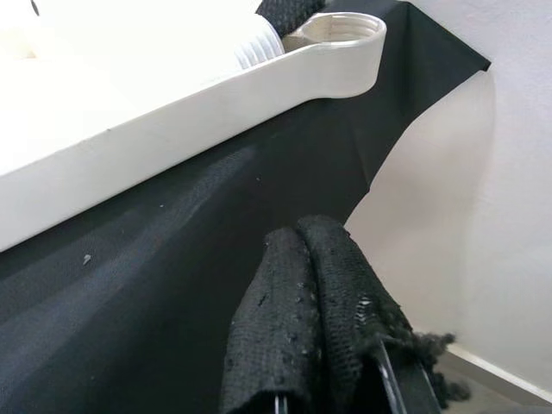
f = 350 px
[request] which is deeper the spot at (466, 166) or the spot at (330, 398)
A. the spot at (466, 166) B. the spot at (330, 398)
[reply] A. the spot at (466, 166)
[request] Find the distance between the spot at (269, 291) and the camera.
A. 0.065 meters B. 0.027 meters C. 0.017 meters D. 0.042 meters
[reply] A. 0.065 meters
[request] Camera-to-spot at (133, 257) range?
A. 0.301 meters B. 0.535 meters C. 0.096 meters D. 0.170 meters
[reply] D. 0.170 meters
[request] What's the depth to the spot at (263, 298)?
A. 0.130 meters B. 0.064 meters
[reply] B. 0.064 meters
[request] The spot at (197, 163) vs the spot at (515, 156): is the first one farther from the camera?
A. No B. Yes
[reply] A. No
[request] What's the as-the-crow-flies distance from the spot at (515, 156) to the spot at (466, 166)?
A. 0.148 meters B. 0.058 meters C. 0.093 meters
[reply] B. 0.058 meters
